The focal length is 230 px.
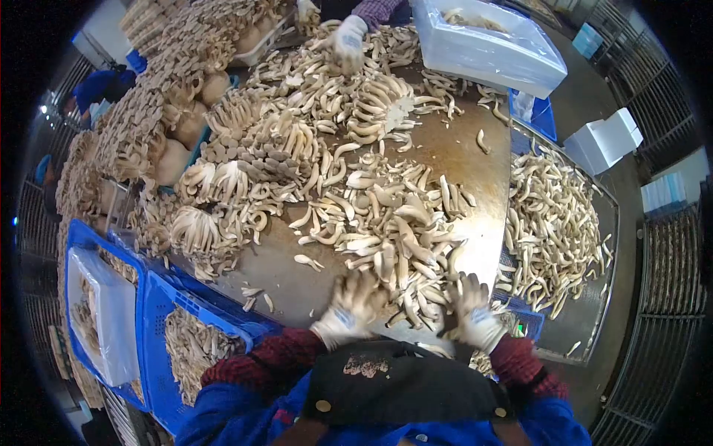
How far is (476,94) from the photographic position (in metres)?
0.58

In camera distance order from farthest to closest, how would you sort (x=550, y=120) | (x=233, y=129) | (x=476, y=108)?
(x=550, y=120), (x=476, y=108), (x=233, y=129)

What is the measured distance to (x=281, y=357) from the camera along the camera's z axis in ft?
1.06

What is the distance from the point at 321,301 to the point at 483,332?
1.159ft

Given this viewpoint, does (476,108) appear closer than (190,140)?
No

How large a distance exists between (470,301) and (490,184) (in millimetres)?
304

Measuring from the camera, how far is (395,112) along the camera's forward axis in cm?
48.7

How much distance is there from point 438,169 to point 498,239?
0.23 metres

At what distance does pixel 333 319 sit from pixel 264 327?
18.5 cm

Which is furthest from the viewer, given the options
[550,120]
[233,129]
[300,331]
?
[550,120]

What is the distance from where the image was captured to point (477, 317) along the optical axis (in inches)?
15.63

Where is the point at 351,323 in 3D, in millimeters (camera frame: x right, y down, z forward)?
(-27, 169, 412)

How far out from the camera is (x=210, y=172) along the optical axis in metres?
0.45

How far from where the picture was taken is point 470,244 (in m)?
0.50

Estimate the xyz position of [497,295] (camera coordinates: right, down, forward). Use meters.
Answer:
(0.398, 0.185, 0.592)

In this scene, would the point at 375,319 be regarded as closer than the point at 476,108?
Yes

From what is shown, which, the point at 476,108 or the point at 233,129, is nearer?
the point at 233,129

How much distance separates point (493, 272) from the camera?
48.4cm

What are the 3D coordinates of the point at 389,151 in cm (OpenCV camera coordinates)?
(6.0, -20.6, 55.0)

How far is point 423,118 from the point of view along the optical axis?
56.1cm

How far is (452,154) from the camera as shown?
1.769 feet

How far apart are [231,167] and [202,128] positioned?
230mm

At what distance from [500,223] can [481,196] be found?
0.279 feet
